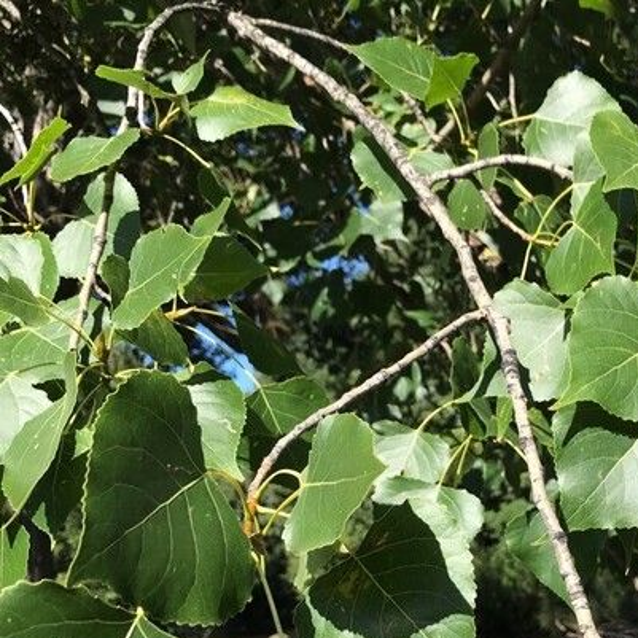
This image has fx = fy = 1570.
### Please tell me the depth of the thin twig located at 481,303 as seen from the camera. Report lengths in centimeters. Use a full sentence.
Measured from the camera, the thin twig located at 481,303 is 57.3 cm away.

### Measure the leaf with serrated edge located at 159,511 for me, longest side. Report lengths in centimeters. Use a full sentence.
At full length, the leaf with serrated edge located at 159,511 measures close to 8.3 cm.

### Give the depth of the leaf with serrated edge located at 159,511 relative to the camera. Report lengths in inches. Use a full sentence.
The camera is separated from the leaf with serrated edge located at 159,511 by 20.9 in.

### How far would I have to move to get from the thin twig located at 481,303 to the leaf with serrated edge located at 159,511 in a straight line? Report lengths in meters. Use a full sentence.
The distance separating the thin twig located at 481,303 and the leaf with serrated edge located at 159,511 is roughly 0.139 m.

